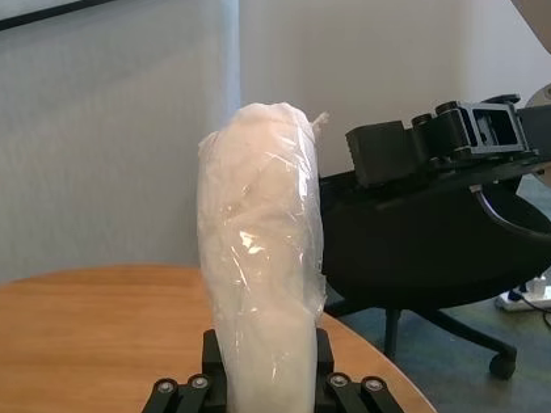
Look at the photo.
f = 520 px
Input: Am I right that the surface at 446,68 is closer to the camera than the office chair located at 436,253, or not?
Output: No.
Input: Depth of the surface at 531,1 from the viewer? Say it as you would aloud.
Output: Twenty-nine centimetres.
Input: what is distance of the surface at 175,126 to the camera
Say it as you would aloud.
Output: One hundred centimetres.
Input: Checking: how far is the surface at 9,185 from my camera right now? Say it as you would aloud.
Output: Sixty-three centimetres.
Input: Judging by depth only, is the surface at 404,324 nearer to the viewer than the surface at 526,45?
Output: No.
